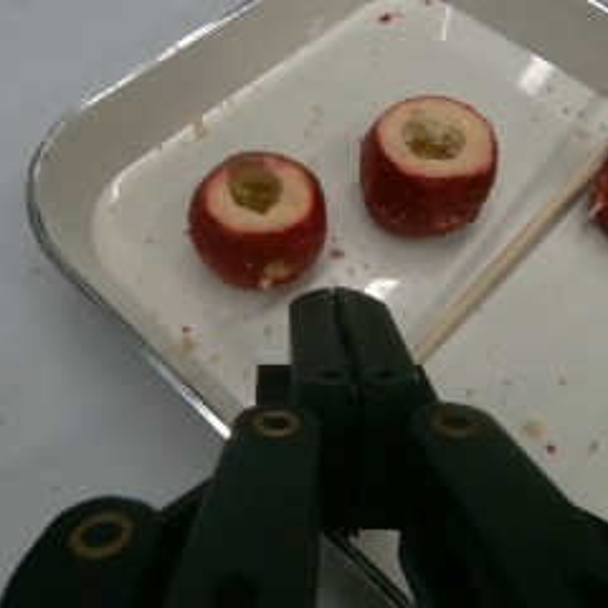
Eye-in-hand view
Q: Width of the cored red fruit at pixel [257, 214] please. [mm]
A: 28
Q: Give me the range from the camera to the thin wooden skewer at pixel [507, 259]. [mm]
A: 127
Q: How far is the cored red fruit at pixel [257, 214] from where the picture was taken, in mm?
A: 109
